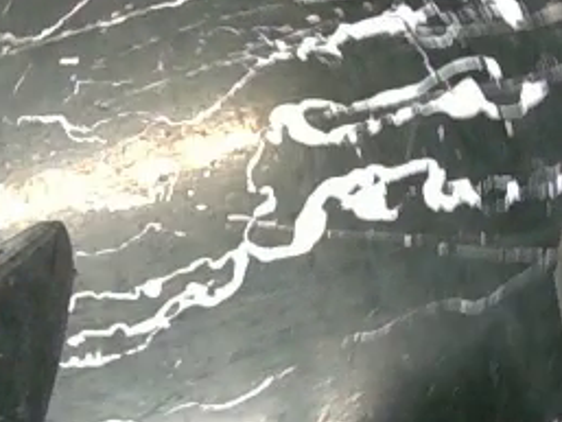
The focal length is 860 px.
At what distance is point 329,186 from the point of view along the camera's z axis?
368 millimetres

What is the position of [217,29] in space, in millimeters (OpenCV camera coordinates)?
(-29, -84, 391)

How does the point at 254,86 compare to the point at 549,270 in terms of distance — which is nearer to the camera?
the point at 549,270

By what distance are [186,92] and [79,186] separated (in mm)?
63

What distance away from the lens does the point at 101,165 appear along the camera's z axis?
0.38m

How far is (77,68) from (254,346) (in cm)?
15.1

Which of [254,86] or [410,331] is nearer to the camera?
[410,331]

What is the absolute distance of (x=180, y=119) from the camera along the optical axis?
1.256ft

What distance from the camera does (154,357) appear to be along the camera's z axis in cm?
35.9

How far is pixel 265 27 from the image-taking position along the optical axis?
1.276 feet

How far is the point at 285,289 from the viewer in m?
0.36

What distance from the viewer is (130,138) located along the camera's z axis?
1.258ft

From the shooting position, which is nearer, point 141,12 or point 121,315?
point 121,315

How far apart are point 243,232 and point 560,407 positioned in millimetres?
145

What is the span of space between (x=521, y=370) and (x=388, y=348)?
0.05 m

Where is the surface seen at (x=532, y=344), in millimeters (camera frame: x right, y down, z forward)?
(100, 53, 343)

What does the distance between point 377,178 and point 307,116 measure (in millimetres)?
42

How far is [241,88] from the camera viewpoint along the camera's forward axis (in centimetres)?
38.3

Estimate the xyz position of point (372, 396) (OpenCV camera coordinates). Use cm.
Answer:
(3.7, 7.3, 34.5)

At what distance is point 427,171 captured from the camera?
1.196ft
